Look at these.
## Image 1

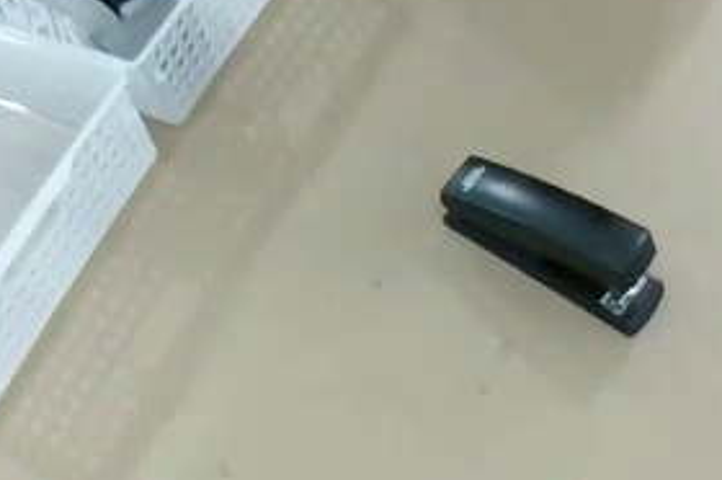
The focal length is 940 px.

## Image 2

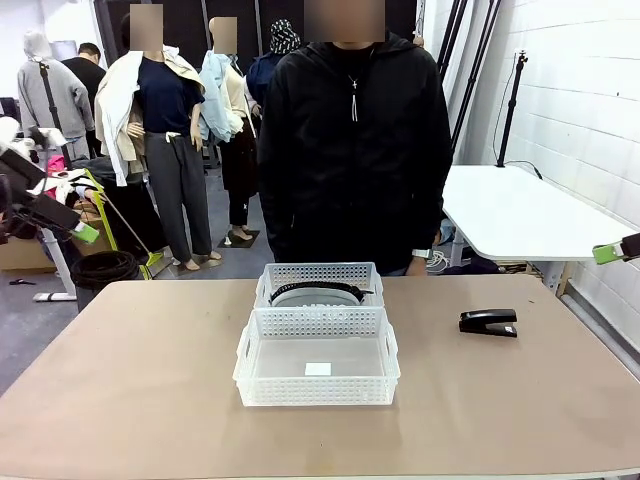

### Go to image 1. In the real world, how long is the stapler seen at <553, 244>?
11.9cm

